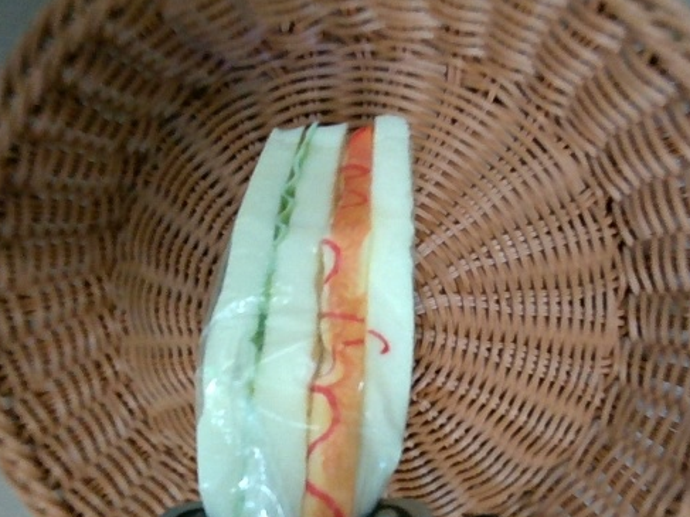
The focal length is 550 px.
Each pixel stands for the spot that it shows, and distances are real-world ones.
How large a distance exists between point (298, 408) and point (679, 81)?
16.1 centimetres

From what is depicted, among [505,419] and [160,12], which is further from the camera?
[505,419]

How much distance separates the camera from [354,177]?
0.512 feet

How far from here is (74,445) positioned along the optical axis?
21.9 centimetres

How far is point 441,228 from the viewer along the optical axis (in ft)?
0.75

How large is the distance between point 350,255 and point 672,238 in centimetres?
13.6

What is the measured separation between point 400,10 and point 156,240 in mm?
136

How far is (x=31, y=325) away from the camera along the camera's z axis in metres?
0.22

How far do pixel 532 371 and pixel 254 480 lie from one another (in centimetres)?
15.0

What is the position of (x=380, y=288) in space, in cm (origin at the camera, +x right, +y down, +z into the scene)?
(0.9, 0.8, 13.8)

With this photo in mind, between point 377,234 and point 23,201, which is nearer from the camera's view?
point 377,234

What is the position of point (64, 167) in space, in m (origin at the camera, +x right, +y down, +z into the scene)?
(-0.105, -0.034, 0.214)

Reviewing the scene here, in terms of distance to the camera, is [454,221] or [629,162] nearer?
[629,162]

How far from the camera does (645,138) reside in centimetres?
19.6

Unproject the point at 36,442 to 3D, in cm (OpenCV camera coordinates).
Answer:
(-11.7, 7.0, 21.0)

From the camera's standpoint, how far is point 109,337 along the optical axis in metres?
0.24

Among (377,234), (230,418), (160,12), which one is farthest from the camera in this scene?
(160,12)

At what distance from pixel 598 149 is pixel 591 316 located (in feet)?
0.22

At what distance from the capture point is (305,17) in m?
0.21

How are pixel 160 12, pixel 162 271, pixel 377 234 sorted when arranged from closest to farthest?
pixel 377 234 < pixel 160 12 < pixel 162 271

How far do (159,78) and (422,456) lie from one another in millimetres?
191

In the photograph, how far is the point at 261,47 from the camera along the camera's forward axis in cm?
22.2

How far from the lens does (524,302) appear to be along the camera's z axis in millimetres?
226
